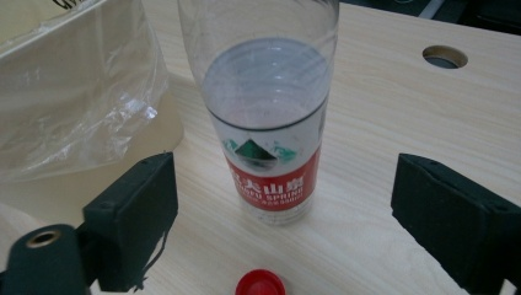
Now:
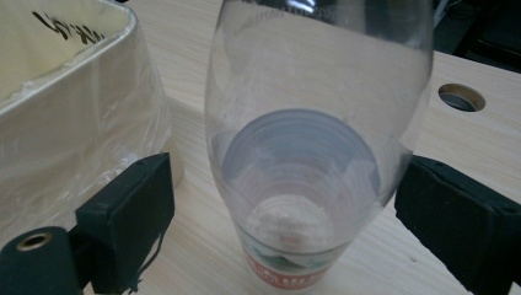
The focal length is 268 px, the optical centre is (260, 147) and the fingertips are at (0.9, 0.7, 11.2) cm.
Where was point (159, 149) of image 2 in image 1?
[157, 97]
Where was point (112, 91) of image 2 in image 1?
[114, 38]
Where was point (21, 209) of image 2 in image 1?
[44, 135]
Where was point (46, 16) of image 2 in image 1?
out of view
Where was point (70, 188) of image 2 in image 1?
[83, 123]
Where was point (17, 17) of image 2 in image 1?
out of view
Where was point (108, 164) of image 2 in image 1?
[114, 106]
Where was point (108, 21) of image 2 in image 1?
out of view
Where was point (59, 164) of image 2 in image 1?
[73, 98]
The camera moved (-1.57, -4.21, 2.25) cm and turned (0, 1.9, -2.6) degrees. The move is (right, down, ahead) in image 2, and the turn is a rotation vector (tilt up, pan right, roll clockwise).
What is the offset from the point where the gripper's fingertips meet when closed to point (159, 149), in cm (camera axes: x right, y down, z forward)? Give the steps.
Match in image 1: (157, 97)
Lens distortion: small
Corrected for the turn = (157, 97) rotated by (0, -1.9, 2.6) degrees = (149, 91)
Parallax in y = 91 − 149 = -58 px
Pixels from centre = 91 − 147 = -56 px
Depth = (focal length × move down − pixels from centre × move ahead) ÷ parallax = (268 × (-4.21) − (-56) × 2.25) ÷ (-58) = (-1128.28 − (-126)) ÷ (-58) = -1002.28 ÷ (-58) = 17.3 cm
Right of the camera = (x − centre x) × depth ÷ focal length = (159 − 260) × 17.3 ÷ 268 = -6.5 cm
Down from the camera = (y − centre y) × depth ÷ focal length = (149 − 147) × 17.3 ÷ 268 = 0.1 cm
From the fingertips = (right, down, depth) − fingertips = (-6.5, 0.1, 17.3) − (0.9, 0.7, 11.2) = (-7.4, -0.6, 6.1) cm
If I closed now, would that point be between the fingertips? no
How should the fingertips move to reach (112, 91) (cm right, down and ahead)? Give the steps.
Match in image 1: (114, 38)
Lens distortion: small
Corrected for the turn = (114, 38) rotated by (0, -1.9, 2.6) degrees = (108, 29)
Parallax in y = 29 − 91 = -62 px
Pixels from centre = 29 − 147 = -118 px
Depth = (focal length × move down − pixels from centre × move ahead) ÷ parallax = (268 × (-4.21) − (-118) × 2.25) ÷ (-62) = (-1128.28 − (-265.5)) ÷ (-62) = -862.78 ÷ (-62) = 13.9 cm
Right of the camera = (x − centre x) × depth ÷ focal length = (112 − 260) × 13.9 ÷ 268 = -7.7 cm
Down from the camera = (y − centre y) × depth ÷ focal length = (91 − 147) × 13.9 ÷ 268 = -2.9 cm
From the fingertips = (right, down, depth) − fingertips = (-7.7, -2.9, 13.9) − (0.9, 0.7, 11.2) = (-8.6, -3.6, 2.7) cm
If I closed now, would that point be between the fingertips? no
